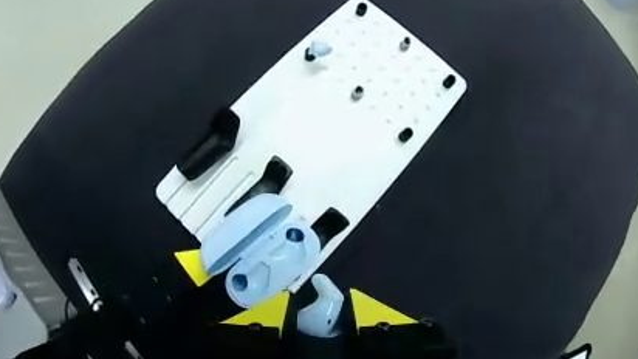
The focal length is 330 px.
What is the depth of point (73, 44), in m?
0.35
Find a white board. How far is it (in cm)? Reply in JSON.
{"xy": [338, 141], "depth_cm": 29.7}
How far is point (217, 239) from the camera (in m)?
0.13
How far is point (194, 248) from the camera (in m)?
0.27
